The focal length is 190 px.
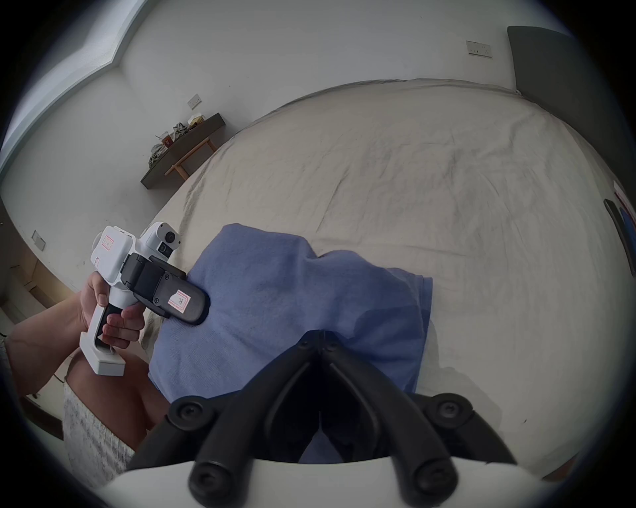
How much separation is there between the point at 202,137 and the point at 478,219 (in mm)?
1702

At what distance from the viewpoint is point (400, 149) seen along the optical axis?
0.251m

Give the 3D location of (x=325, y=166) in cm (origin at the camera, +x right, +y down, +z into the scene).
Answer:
(1.3, -14.6, 29.1)

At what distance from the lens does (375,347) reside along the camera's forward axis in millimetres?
97

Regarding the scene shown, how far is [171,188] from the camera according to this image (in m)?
1.660

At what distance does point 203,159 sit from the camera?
1264 millimetres

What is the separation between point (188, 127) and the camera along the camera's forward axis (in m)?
1.105

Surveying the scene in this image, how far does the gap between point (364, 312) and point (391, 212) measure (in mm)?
125

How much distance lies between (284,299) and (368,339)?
0.197ft

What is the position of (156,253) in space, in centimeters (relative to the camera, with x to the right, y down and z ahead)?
(-19.9, -0.2, 17.8)

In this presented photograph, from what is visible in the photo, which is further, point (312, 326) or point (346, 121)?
point (346, 121)

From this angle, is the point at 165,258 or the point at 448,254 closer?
the point at 448,254

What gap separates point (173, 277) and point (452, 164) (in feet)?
1.180

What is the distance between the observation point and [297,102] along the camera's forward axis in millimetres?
1034

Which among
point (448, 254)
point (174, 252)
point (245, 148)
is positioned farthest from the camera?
point (245, 148)

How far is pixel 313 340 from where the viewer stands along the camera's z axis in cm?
9.0

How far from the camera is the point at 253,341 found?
11.7 centimetres

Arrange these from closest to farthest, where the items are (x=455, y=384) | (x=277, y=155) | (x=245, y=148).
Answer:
(x=455, y=384), (x=277, y=155), (x=245, y=148)

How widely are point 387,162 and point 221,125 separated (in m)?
1.695

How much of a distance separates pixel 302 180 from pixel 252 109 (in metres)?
1.442

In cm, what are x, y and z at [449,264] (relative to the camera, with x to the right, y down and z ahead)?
(10.9, 0.8, 13.1)

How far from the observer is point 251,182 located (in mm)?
366

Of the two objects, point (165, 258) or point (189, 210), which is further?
point (189, 210)
